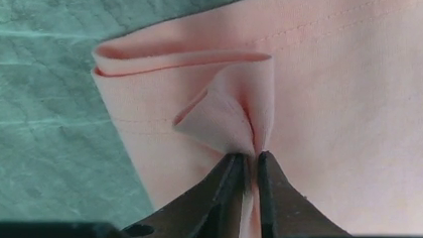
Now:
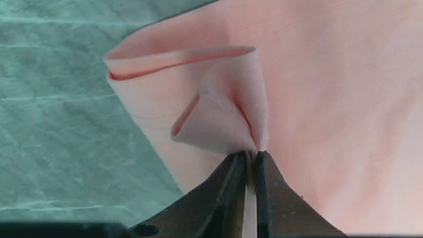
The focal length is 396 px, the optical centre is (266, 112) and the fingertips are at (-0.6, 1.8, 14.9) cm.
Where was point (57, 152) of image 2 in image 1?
[52, 181]
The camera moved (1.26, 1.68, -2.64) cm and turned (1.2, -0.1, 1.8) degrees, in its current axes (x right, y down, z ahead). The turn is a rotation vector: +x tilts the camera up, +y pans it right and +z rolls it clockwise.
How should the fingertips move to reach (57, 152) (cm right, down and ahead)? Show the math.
Match in image 1: (52, 181)
Lens distortion: small
With the camera's turn undone = (52, 181) rotated by (-1.2, 0.1, -1.8) degrees = (54, 196)
Shift in y = 196 - 152 = 44 px
Pixels from centre = 196 - 112 = 84 px
Depth = (focal length × move down - pixels from centre × move ahead) / shift = (396 × 1.68 - 84 × (-2.64)) / 44 = (665.28 - (-221.76)) / 44 = 887.04 / 44 = 20.2 cm
Right of the camera ≈ -10.8 cm
Down from the camera ≈ 2.1 cm
From the fingertips = (right, down, depth) - fingertips = (-10.8, 2.1, 20.2) - (-0.6, 1.8, 14.9) = (-10.2, 0.3, 5.3) cm
Between the fingers? no
